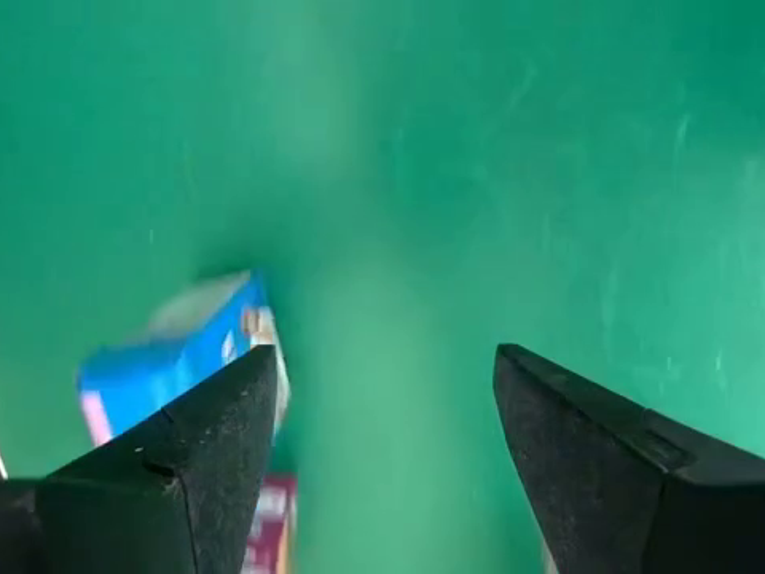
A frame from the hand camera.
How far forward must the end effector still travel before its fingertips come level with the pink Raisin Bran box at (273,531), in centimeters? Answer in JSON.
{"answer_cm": 10.6}
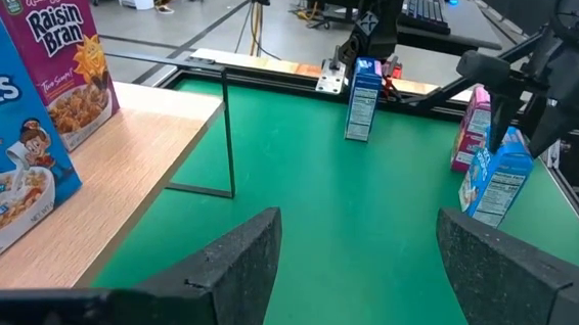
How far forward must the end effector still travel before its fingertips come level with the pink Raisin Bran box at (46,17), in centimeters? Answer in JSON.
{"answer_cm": 14.3}
